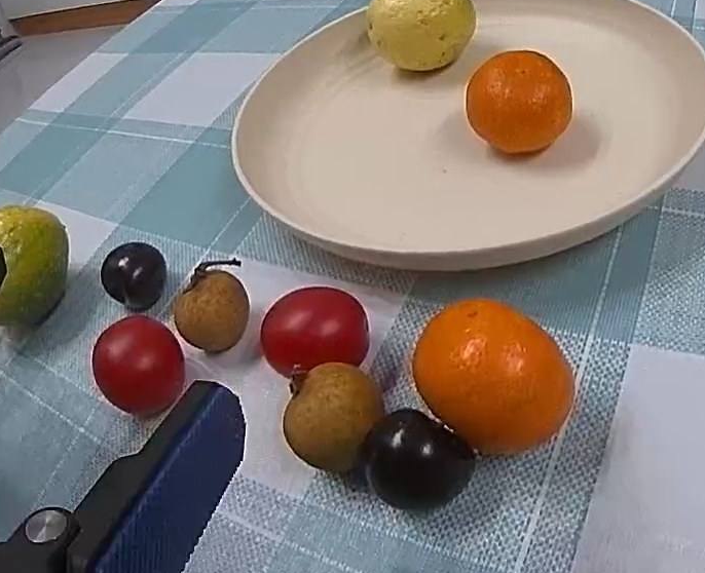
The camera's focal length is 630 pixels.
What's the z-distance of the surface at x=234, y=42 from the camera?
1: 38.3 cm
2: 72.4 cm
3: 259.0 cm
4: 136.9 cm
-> 1: 38.3 cm
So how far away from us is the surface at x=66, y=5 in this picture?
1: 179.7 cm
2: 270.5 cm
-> 1: 179.7 cm
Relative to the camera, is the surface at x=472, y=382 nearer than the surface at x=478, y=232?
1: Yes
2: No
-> 1: Yes
